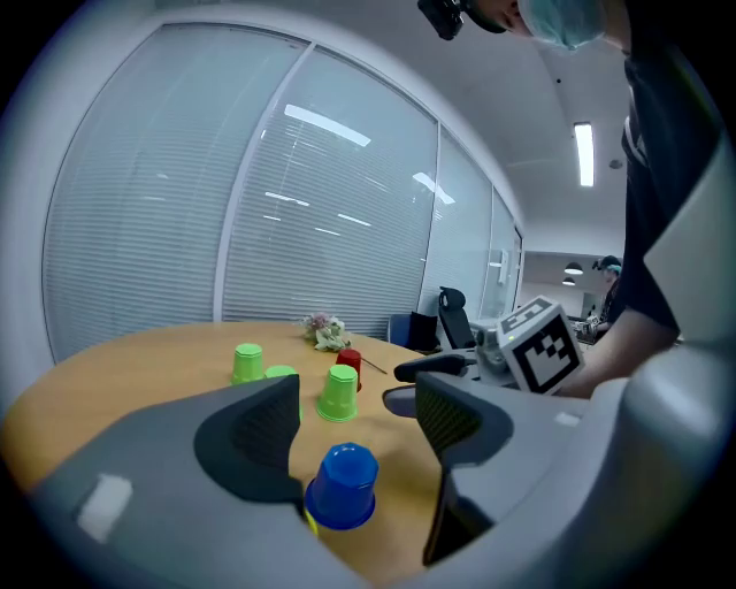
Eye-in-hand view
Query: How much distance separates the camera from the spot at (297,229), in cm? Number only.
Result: 69.1
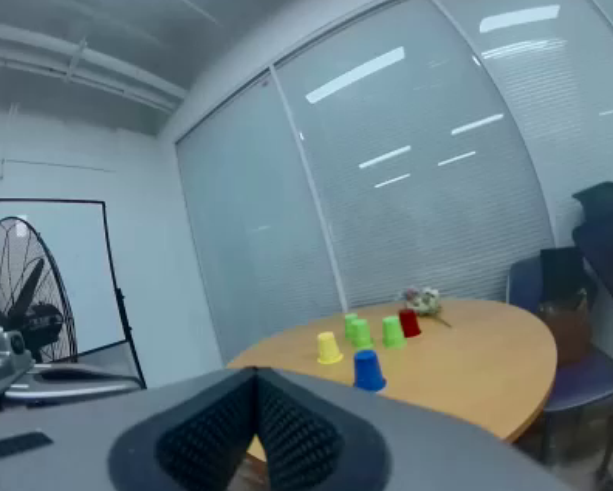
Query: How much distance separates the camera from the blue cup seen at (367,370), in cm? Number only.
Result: 46.0
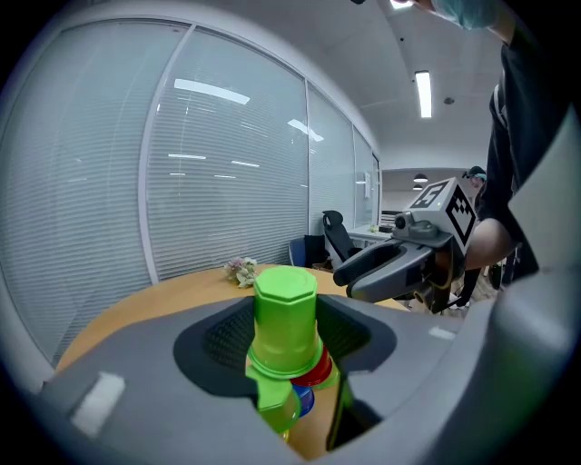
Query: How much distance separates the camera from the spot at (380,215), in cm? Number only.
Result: 336.8
